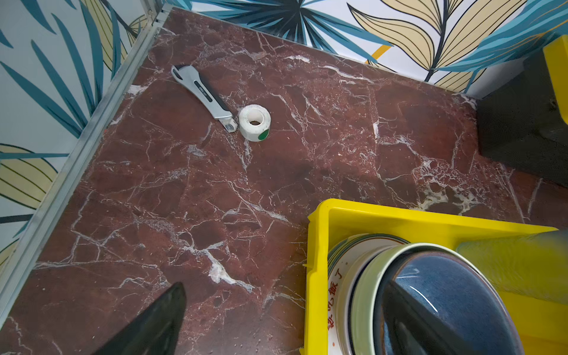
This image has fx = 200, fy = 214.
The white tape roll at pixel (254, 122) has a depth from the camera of 0.360 meters.
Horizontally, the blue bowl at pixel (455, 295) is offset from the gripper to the right.
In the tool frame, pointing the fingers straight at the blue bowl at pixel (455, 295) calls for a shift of 0.186 meters right and 0.115 meters down.
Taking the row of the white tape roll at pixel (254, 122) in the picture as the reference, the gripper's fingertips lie below it.
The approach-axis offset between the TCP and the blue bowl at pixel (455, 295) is 0.075 meters.
